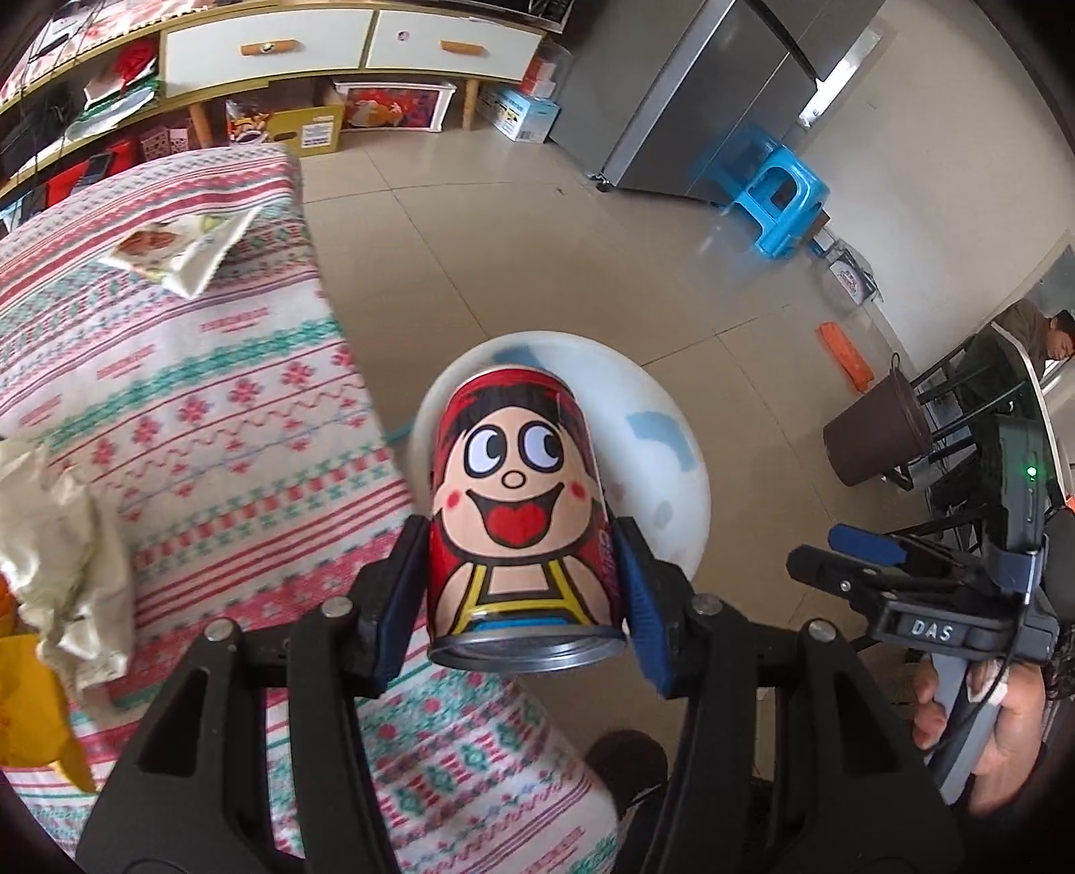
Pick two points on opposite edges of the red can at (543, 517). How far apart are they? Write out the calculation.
Physical size ≈ 4.5 cm
Endpoints: (432, 523), (607, 514)
Size in pixels = √((607 - 432)² + (523 - 514)²) = 175 px
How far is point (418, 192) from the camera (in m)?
0.782
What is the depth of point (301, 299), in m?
0.202
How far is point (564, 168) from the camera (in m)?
1.083
